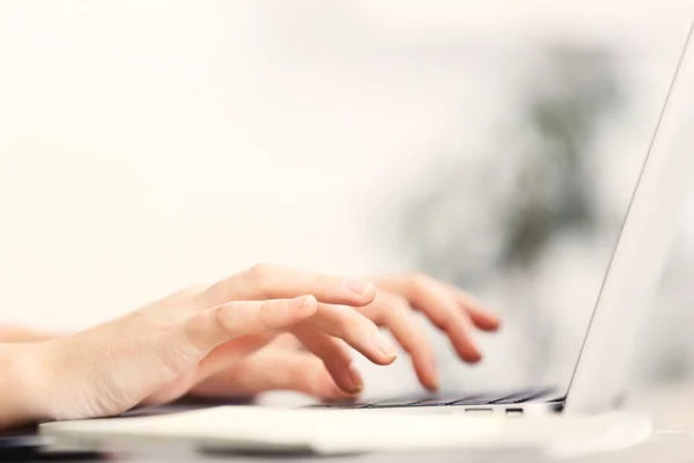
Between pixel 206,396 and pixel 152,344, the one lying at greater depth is pixel 206,396.
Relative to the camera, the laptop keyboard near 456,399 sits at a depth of 19 inches.
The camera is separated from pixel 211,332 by 18 inches.
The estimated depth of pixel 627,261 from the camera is 16 inches.
